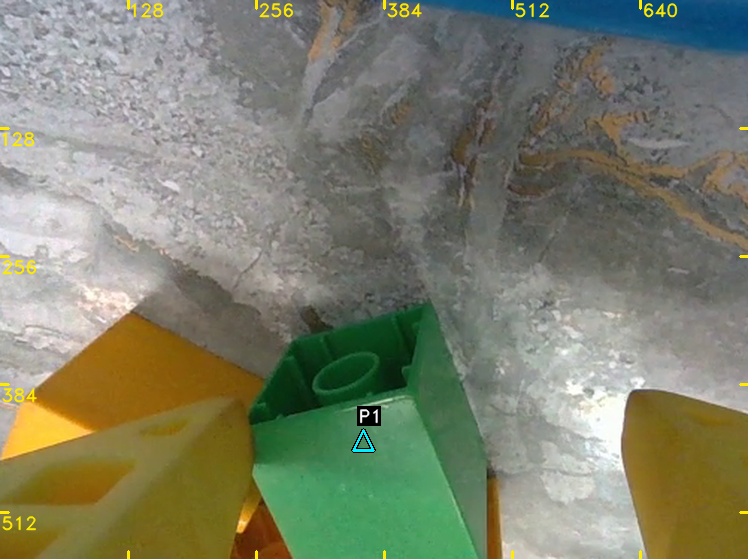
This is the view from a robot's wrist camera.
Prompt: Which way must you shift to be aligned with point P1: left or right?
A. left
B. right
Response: A

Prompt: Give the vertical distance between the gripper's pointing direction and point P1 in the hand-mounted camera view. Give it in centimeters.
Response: down by 0.2 cm

